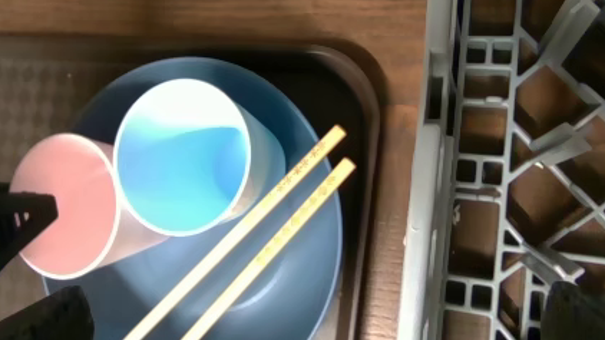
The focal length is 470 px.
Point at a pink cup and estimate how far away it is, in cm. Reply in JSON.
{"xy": [96, 234], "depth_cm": 24.3}
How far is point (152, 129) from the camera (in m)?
0.249
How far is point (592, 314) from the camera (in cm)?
8.0
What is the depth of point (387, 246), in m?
0.282
